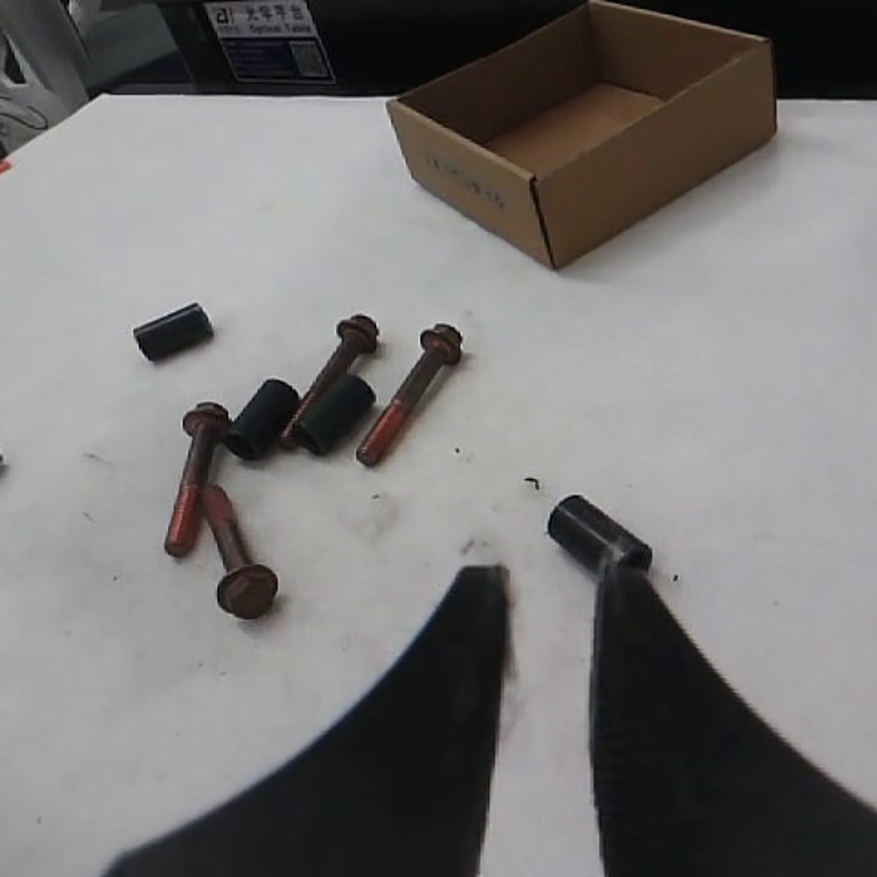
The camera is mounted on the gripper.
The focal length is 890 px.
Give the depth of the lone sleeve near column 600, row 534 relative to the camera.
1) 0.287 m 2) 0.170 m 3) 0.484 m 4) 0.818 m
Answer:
1
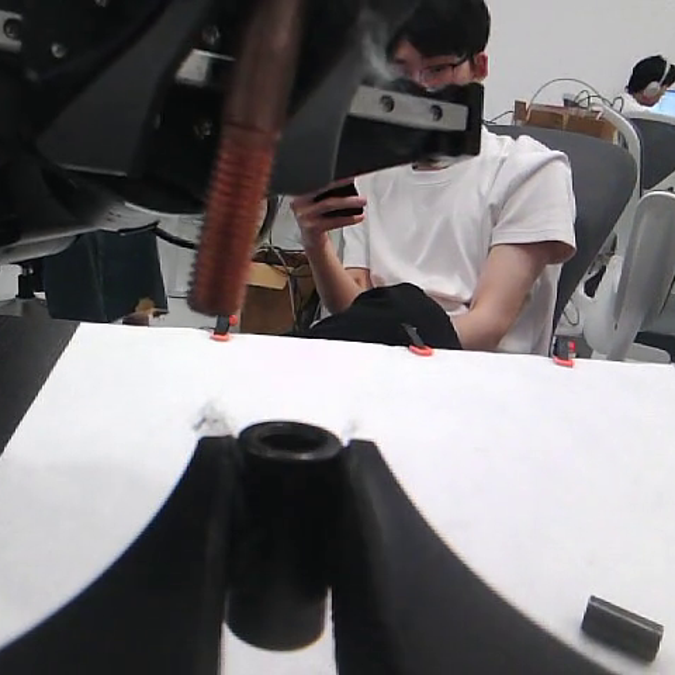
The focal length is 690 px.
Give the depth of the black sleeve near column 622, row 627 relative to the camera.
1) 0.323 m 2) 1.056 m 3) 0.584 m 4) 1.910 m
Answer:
1
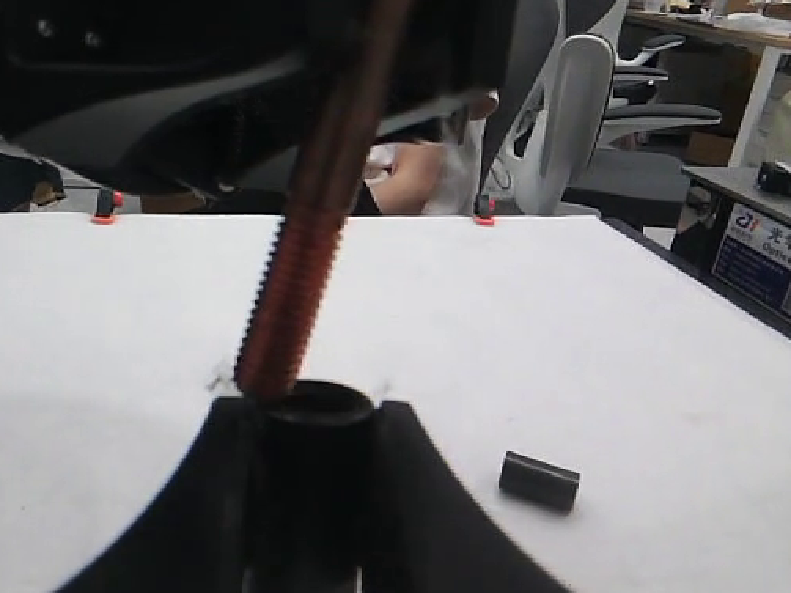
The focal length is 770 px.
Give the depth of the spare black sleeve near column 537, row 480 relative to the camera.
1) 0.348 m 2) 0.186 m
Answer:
1
